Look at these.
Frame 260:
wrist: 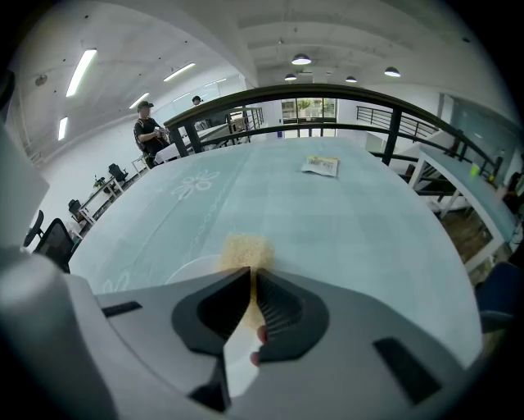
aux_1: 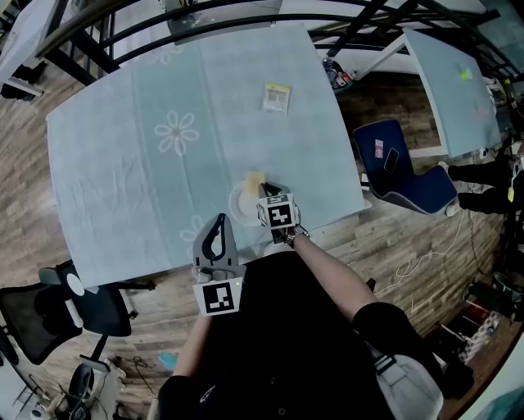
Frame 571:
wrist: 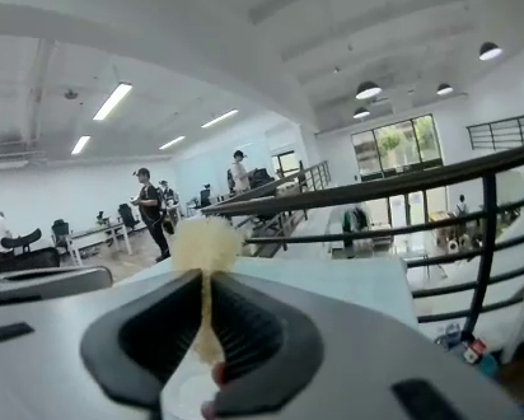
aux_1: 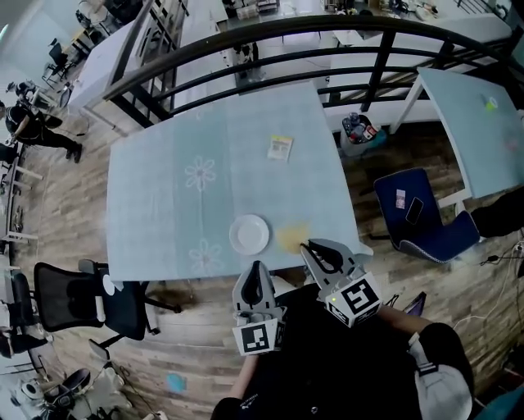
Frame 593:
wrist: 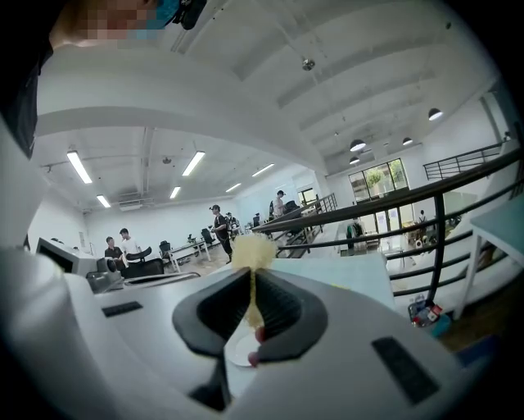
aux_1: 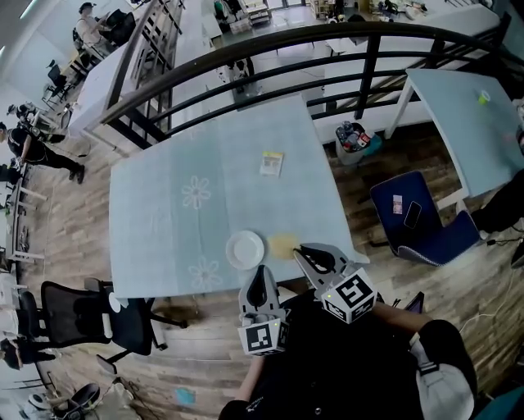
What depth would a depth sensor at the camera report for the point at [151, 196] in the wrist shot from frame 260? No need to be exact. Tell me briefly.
About 35 cm.
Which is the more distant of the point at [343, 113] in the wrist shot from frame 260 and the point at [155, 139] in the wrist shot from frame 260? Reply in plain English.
Looks like the point at [343, 113] in the wrist shot from frame 260.
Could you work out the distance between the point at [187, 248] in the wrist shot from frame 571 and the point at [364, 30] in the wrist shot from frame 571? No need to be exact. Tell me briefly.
Looks like 500 cm.
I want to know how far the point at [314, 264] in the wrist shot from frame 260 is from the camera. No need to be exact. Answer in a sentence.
Its depth is about 13 cm.
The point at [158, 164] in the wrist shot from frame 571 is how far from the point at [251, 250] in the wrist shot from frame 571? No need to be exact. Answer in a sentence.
It's about 455 cm.
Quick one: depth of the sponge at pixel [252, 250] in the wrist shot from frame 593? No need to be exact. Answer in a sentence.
It's about 12 cm away.
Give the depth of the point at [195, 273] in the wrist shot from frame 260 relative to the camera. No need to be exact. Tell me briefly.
Around 13 cm.
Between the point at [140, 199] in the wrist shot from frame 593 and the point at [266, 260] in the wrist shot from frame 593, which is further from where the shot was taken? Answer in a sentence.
The farther one is the point at [140, 199] in the wrist shot from frame 593.
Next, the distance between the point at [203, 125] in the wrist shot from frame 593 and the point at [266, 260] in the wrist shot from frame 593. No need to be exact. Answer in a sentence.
They're about 145 cm apart.
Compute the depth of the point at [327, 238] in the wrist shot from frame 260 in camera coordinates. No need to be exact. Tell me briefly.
Roughly 15 cm from the viewpoint.
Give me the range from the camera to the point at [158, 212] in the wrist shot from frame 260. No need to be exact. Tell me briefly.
27 cm, roughly.
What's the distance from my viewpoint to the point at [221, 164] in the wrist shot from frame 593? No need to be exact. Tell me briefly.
448 cm or so.
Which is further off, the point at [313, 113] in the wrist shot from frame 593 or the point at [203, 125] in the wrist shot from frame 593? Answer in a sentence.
I think the point at [313, 113] in the wrist shot from frame 593.
